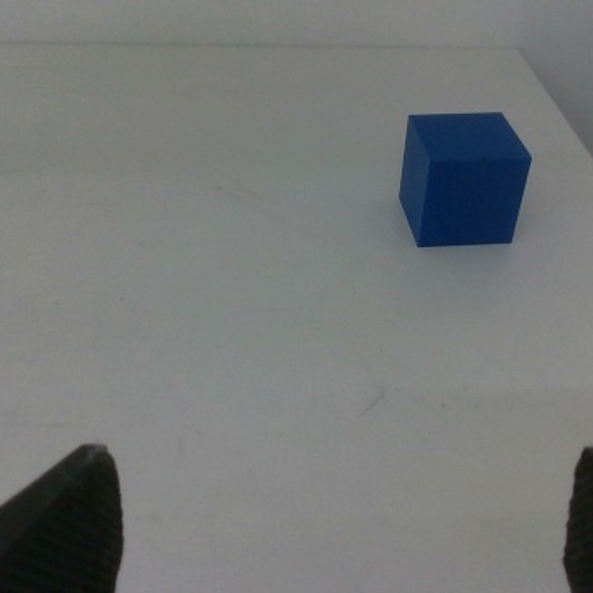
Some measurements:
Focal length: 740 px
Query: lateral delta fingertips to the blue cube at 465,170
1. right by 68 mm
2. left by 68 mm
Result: 1
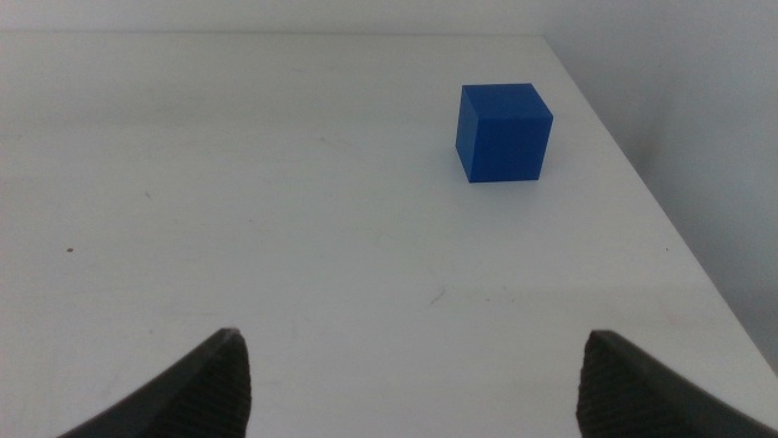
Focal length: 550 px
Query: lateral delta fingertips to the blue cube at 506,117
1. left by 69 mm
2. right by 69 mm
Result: 2
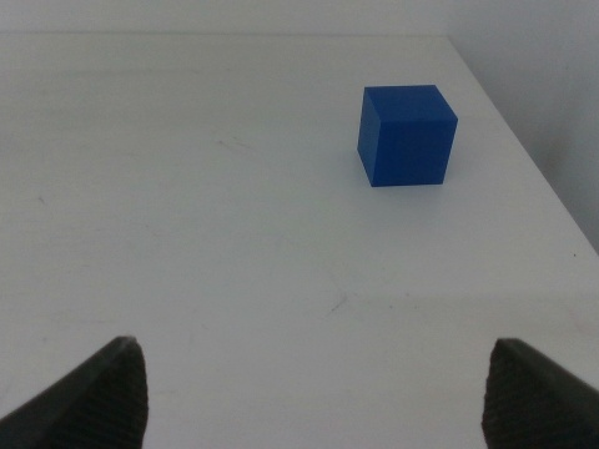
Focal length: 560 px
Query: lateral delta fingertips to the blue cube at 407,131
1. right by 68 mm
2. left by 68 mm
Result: 1
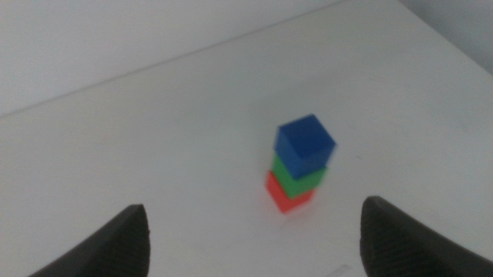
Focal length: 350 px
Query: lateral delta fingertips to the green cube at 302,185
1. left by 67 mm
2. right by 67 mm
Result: 2
